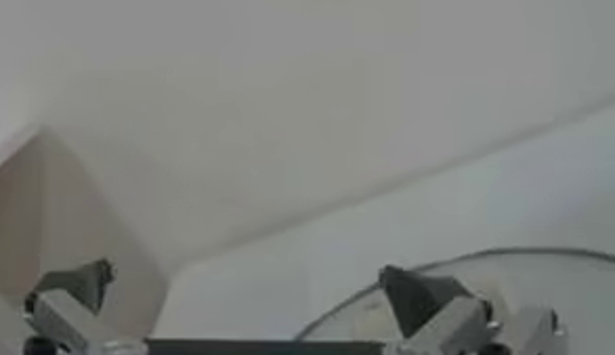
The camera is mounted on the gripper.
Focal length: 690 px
Query: Along the viewing direction, how far away is the spot at [609, 173]? A rough figure will do.
Result: 22 in
Query: Which has more distance from the camera: the spot at [513, 211] or the spot at [164, 76]?
Result: The spot at [164, 76]
Query: How much extra depth does the spot at [215, 263] have over the spot at [586, 345]? A rough figure will do.
Result: 11 in
Query: The spot at [408, 181] is how far from the camera? A rough figure will do.
Result: 27 in
Query: At what distance from the camera does the spot at [240, 280] appear? A rough figure will do.
Result: 25 in
Query: How far do you reckon the spot at [240, 280] is from the spot at [164, 76]? A rough figure will do.
Result: 8 in
Query: Could you tell me how far apart the spot at [215, 263] and the spot at [586, 345] really are? A rough figure will do.
Result: 15 in
Query: The spot at [513, 211] to the spot at [408, 181], how far? A rough figure will do.
Result: 5 in
